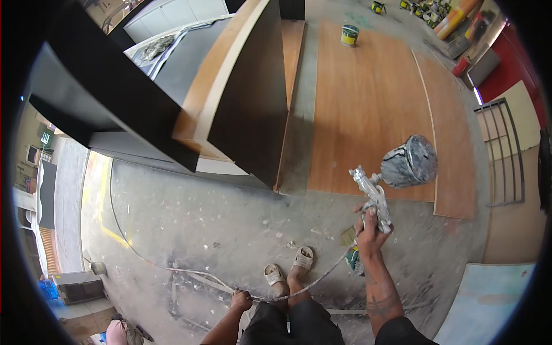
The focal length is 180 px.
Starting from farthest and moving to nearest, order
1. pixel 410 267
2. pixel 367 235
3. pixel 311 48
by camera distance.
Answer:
pixel 311 48, pixel 410 267, pixel 367 235

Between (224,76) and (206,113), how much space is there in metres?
0.08

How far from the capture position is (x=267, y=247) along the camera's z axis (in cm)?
107.9

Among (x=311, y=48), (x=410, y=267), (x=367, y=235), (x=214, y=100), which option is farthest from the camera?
(x=311, y=48)

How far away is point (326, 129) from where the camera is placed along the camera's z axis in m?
1.19

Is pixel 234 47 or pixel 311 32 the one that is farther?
pixel 311 32

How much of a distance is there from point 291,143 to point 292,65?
689mm

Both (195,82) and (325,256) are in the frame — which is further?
(325,256)

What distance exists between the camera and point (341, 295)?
3.174 feet

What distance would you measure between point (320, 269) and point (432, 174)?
1041mm

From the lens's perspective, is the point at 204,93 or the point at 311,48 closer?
the point at 204,93

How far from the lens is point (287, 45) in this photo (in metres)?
1.31

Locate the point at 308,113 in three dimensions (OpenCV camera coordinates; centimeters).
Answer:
(18.5, -41.9, 125.9)

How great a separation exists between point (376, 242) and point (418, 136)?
21.8 centimetres

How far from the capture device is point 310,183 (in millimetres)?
1153

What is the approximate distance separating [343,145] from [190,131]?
1.07 m

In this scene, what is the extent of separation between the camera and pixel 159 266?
1.04 m

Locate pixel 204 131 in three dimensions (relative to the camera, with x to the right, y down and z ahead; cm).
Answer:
(-12.1, -6.0, 24.8)

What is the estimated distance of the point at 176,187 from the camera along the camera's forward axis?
118.6 centimetres

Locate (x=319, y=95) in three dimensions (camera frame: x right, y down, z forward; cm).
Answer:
(28.2, -57.6, 126.3)

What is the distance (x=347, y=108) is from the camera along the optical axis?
1.21 m

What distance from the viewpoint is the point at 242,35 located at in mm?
288

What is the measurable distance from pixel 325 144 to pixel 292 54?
2.880 ft
